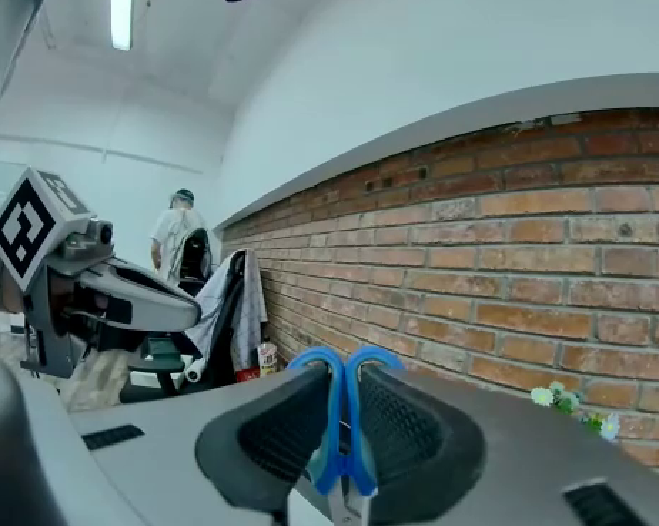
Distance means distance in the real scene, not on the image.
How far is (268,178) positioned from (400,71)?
791 millimetres

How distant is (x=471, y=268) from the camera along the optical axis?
425 mm

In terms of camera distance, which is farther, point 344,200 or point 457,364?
point 344,200

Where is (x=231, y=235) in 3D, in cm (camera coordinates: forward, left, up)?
(214.5, 102.0, 27.7)

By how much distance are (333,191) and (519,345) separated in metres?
0.790

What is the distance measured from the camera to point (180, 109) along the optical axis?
7.030 feet

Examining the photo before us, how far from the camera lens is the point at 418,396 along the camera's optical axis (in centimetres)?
6.9

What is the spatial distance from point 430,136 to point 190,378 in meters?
1.442

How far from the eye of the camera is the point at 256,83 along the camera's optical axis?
194.3 centimetres

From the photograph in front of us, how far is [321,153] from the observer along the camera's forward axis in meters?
0.685

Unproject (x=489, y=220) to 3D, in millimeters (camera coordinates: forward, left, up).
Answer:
(398, -352, 93)

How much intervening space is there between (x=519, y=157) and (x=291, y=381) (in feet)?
1.888

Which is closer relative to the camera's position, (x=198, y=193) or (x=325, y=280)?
(x=325, y=280)

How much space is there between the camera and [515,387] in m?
0.313

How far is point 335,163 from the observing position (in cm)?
66.3

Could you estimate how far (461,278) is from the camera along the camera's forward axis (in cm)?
44.0

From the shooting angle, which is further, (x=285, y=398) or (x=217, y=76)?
(x=217, y=76)
